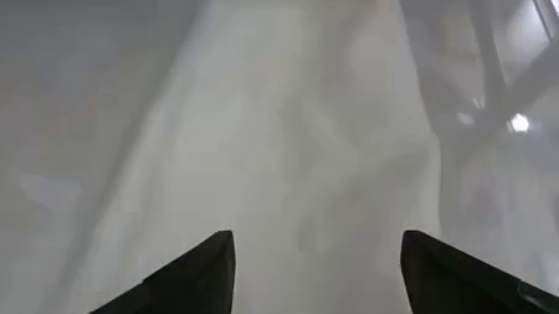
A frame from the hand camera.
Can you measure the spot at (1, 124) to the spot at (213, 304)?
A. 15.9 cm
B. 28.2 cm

A

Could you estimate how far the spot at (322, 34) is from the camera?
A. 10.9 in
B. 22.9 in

A

